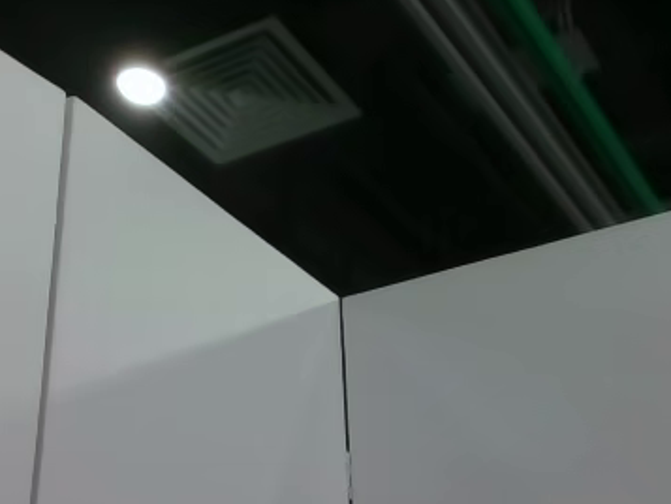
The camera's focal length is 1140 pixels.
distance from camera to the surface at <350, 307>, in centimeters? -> Somewhere near 116.6 centimeters.
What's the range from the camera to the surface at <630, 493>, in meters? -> Somewhere near 0.944 meters.
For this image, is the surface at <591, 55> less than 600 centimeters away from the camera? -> yep
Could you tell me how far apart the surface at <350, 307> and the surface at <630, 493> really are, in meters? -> Approximately 0.343 meters.
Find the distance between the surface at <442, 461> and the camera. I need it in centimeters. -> Roughly 103.6 centimeters from the viewpoint.
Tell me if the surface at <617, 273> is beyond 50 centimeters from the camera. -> yep
